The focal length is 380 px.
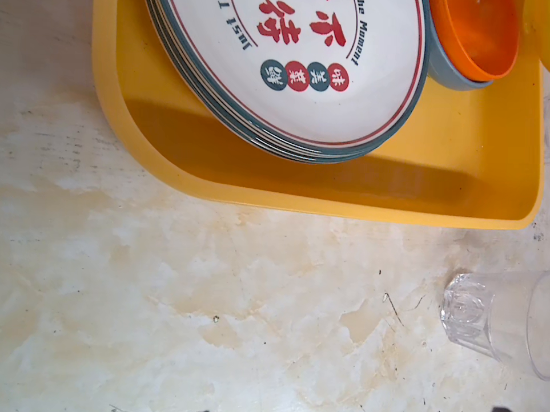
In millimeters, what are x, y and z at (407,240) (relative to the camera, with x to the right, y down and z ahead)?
(121, 29, 328)

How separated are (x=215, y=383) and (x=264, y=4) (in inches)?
8.73

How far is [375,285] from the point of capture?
1.009 ft

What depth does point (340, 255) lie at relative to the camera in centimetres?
29.4

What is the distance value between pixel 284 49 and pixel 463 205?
0.739ft

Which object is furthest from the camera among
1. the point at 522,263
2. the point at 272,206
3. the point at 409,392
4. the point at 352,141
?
the point at 522,263

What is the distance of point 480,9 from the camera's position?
0.321m

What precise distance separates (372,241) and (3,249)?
0.231 metres

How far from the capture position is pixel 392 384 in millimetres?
309

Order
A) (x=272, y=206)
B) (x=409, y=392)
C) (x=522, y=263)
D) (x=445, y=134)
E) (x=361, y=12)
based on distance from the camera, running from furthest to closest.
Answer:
(x=522, y=263), (x=445, y=134), (x=409, y=392), (x=361, y=12), (x=272, y=206)

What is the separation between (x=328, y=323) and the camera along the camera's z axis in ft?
0.934

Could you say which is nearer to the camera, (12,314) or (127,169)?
(12,314)

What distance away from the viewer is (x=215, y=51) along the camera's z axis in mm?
222

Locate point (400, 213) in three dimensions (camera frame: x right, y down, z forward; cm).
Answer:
(7.9, 0.4, 22.6)

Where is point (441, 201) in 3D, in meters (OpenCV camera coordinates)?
(0.161, -0.005, 0.344)

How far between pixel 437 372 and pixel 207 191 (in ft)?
0.937

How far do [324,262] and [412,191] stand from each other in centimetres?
10.9

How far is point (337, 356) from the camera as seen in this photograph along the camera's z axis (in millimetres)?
287

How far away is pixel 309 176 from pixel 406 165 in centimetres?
10.3

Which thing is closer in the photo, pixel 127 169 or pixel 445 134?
pixel 127 169

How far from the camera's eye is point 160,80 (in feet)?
0.792

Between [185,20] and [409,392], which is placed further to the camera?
[409,392]

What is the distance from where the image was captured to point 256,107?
225 millimetres
